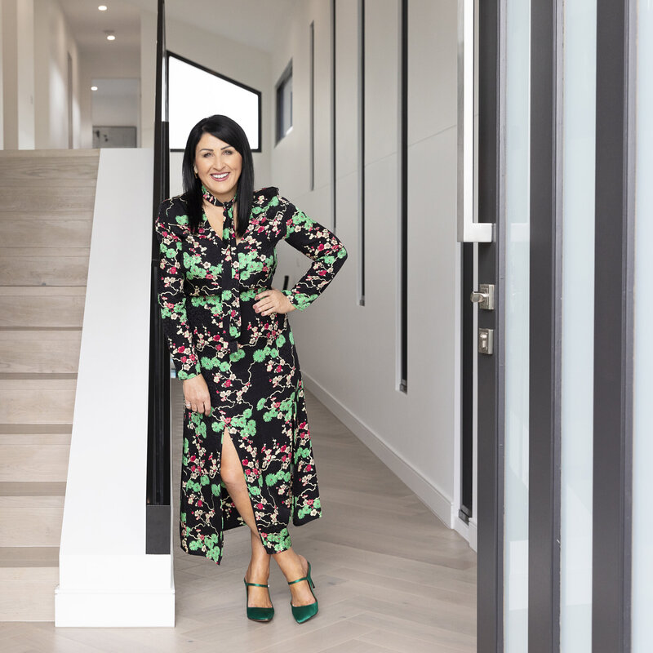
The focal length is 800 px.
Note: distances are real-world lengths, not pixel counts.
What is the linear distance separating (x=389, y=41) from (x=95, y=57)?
1310 centimetres

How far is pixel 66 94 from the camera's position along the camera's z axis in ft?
44.1

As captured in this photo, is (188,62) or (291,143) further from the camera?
(188,62)

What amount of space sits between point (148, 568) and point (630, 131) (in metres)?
1.94

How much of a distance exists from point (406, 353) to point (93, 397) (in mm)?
2037

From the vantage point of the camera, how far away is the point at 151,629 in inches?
97.8

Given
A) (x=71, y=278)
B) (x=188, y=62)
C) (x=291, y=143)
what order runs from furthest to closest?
(x=188, y=62) → (x=291, y=143) → (x=71, y=278)

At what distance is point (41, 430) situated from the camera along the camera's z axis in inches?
122

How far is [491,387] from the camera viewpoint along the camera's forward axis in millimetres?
1745

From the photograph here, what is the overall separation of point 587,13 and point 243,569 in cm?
233

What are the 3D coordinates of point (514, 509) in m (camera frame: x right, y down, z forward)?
(0.40, 0.39, 1.71)

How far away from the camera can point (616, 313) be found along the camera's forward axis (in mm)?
1311

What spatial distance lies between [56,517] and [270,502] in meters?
0.79

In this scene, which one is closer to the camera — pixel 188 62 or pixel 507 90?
pixel 507 90

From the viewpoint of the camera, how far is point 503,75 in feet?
5.50

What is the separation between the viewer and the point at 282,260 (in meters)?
9.03

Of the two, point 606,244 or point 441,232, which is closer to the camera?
point 606,244

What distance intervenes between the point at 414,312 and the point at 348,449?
1.33 metres

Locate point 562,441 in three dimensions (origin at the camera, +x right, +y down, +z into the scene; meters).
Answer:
(0.45, 0.22, 1.52)

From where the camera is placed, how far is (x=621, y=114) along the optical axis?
4.19 ft

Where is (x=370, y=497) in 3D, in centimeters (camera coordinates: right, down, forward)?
(22, 86, 398)

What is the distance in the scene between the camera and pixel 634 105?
1.26m

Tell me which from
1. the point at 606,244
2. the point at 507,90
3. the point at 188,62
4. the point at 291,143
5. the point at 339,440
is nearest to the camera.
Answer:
the point at 606,244
